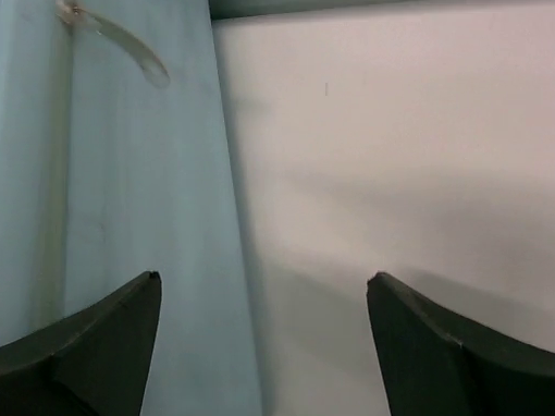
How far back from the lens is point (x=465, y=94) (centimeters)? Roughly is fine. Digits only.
19

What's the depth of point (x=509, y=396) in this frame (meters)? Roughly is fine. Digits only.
0.06

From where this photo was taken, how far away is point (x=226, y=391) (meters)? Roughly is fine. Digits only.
0.19

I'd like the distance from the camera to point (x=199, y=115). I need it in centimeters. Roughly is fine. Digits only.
23

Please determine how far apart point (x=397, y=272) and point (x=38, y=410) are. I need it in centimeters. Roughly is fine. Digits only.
15

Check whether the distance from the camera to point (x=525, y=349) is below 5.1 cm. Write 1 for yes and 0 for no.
0

